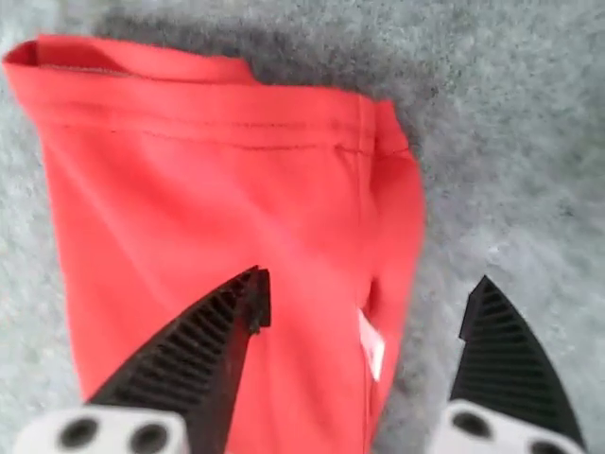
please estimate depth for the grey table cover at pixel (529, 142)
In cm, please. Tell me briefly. The grey table cover at pixel (529, 142) appears at a camera distance of 13.8 cm.
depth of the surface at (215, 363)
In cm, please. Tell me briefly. Along the camera's viewing axis, the surface at (215, 363) is 9.6 cm out.
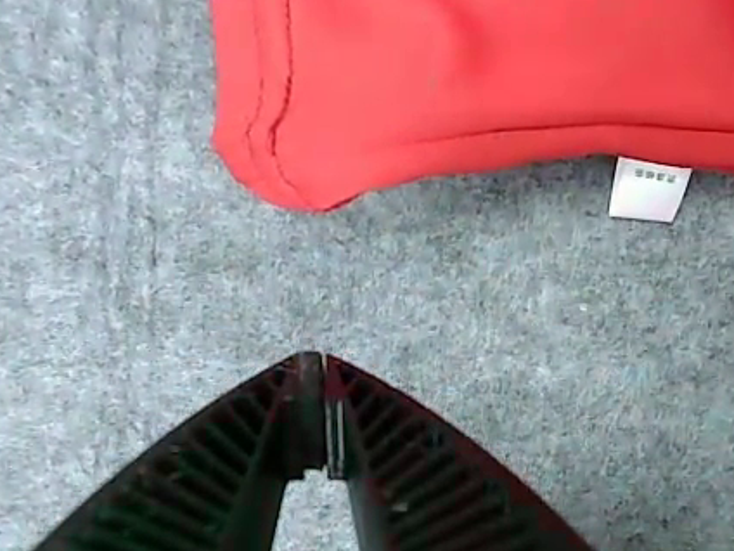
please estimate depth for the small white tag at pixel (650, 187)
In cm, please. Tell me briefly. The small white tag at pixel (650, 187) appears at a camera distance of 18.1 cm.
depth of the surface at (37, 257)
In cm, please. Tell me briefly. Along the camera's viewing axis, the surface at (37, 257) is 18.7 cm out.
